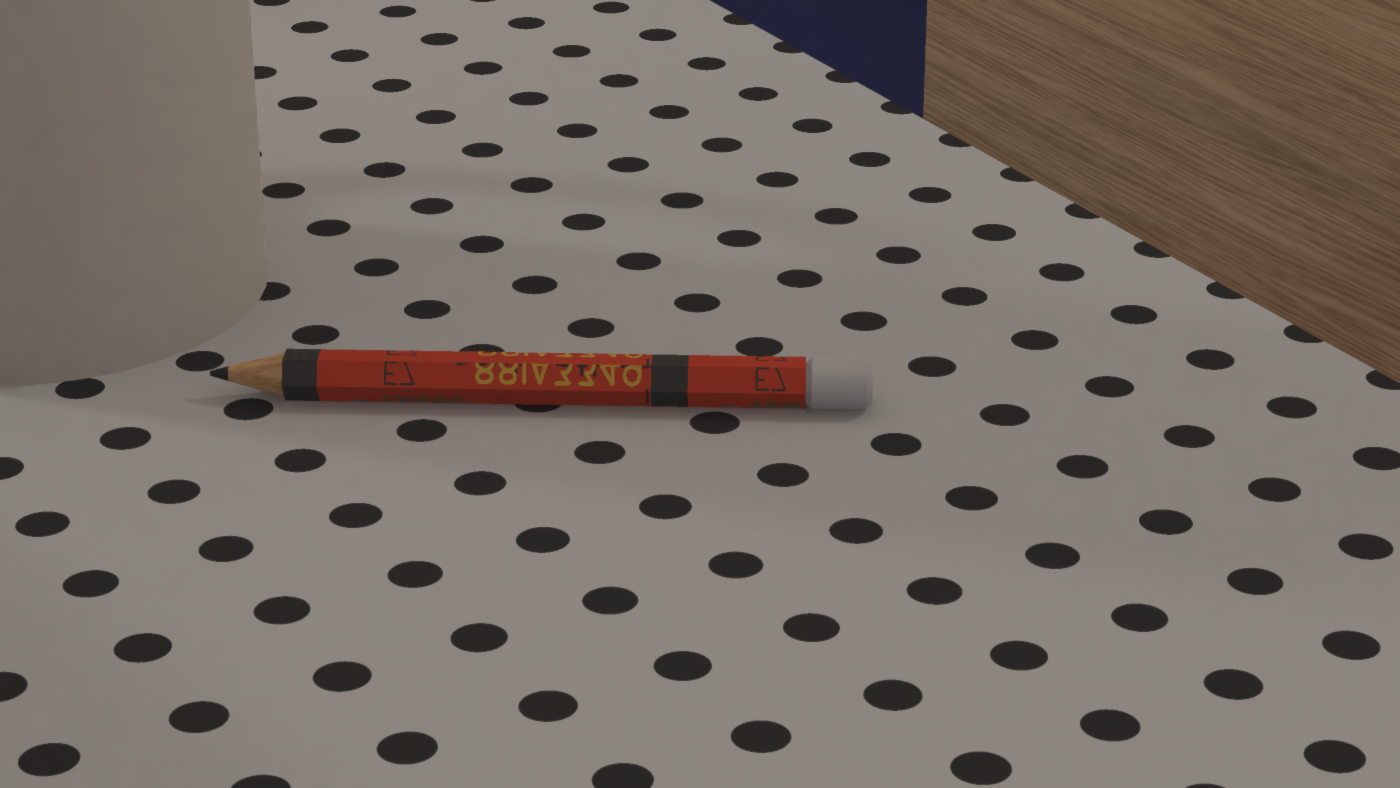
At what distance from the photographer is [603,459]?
49.0 cm

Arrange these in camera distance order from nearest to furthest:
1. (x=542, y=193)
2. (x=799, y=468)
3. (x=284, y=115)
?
(x=799, y=468) < (x=542, y=193) < (x=284, y=115)

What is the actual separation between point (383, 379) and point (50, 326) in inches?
2.26

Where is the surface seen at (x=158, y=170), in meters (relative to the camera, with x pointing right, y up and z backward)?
(-0.090, 0.037, -0.510)

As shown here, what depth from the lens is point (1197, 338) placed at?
0.532 metres

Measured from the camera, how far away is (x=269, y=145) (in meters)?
0.614

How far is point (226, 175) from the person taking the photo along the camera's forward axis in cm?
52.5

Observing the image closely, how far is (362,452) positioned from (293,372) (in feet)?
0.072

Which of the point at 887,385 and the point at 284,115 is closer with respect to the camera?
the point at 887,385

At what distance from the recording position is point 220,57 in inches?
20.33

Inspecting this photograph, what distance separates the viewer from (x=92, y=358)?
516mm

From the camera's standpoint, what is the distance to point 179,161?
1.682 ft

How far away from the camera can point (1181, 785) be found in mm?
405

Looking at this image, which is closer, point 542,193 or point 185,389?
point 185,389

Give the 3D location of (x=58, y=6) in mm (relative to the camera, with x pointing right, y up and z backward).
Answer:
(-102, 62, -489)

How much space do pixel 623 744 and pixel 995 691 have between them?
0.053 m

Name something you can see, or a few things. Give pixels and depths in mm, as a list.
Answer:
- pencil [559,378]: 503 mm

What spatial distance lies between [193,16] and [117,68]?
0.055 ft
